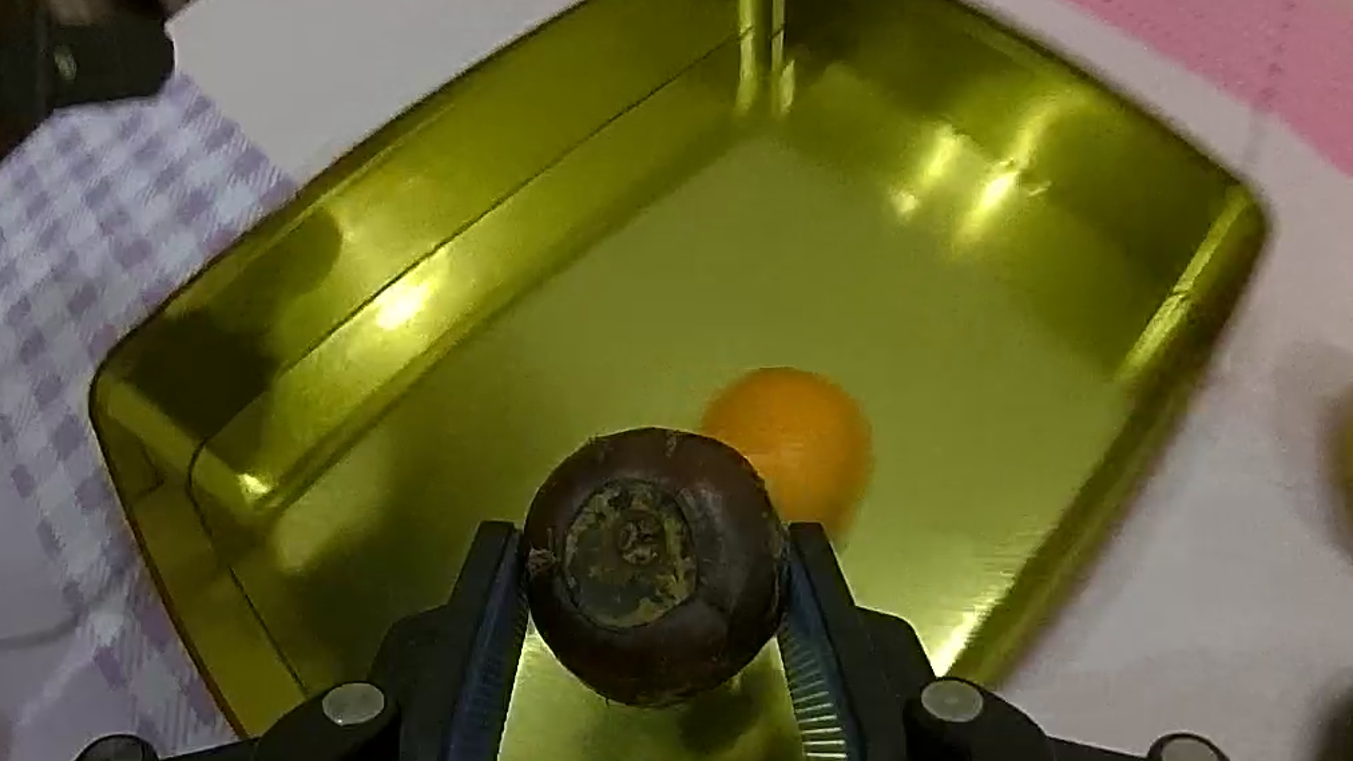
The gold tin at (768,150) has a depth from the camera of 23.5 cm.
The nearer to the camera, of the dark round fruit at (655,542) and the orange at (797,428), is the dark round fruit.
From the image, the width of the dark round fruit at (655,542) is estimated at 3.6 cm.
